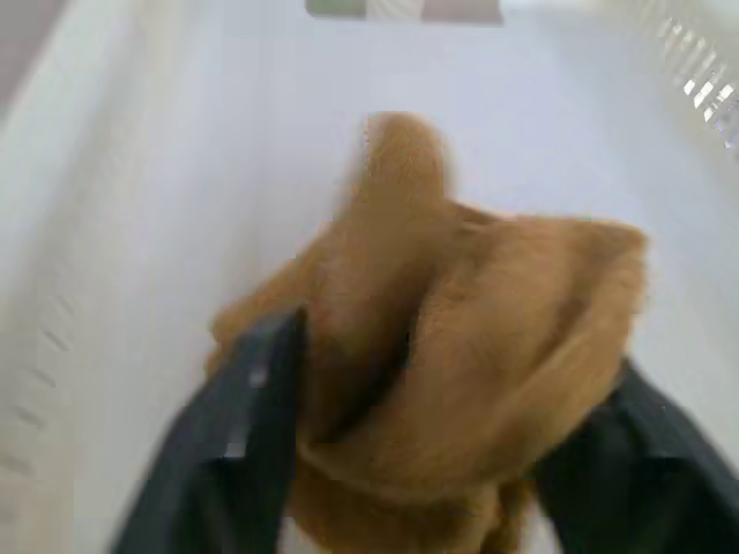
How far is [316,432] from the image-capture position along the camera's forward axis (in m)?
0.09

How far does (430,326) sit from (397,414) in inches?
0.60

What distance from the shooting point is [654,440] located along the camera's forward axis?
6.0 centimetres

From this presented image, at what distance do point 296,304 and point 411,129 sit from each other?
0.150 feet

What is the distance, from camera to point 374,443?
0.07 meters

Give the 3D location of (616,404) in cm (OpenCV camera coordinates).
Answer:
(3.5, 1.8, 6.3)

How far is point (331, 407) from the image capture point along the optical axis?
0.09 meters

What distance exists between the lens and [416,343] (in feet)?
0.25

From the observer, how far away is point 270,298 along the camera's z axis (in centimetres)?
11.1

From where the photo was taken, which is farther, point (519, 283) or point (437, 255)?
point (437, 255)

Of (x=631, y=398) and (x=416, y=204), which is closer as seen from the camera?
(x=631, y=398)

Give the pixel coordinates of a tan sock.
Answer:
(462, 335)

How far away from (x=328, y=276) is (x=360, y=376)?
0.070 ft

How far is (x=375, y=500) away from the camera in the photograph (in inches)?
3.15

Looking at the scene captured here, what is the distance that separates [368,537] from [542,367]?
45mm

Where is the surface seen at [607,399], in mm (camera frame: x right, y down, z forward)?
(35, 17, 64)

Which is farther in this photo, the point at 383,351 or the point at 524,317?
the point at 383,351

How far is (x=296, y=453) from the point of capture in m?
0.09
